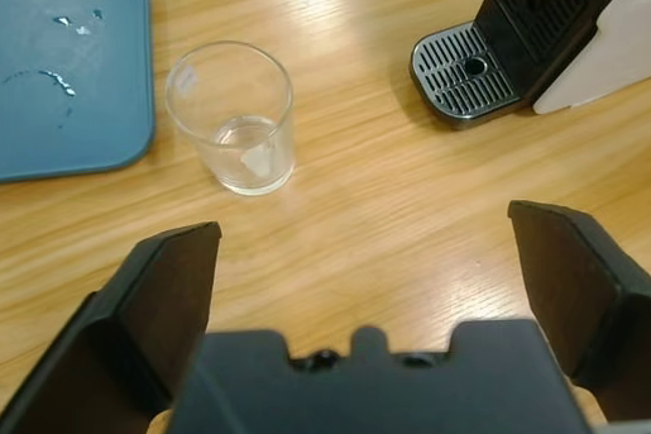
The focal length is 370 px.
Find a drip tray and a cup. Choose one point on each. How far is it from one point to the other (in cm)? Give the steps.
Drip tray: at (460, 80), depth ≈ 31.0 cm
Cup: at (228, 93), depth ≈ 28.0 cm
Offset across the image ≈ 18.3 cm
Depth offset = 31.0 − 28.0 = 3.0 cm
Straight-line distance = √(offset across the image² + depth offset²) = √(18.3² + 3.0²) = 18.5 cm
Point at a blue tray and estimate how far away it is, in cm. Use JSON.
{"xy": [51, 75], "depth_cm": 29.4}
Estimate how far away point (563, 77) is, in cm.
28.5
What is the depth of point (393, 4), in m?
0.353
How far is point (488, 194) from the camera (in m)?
0.317
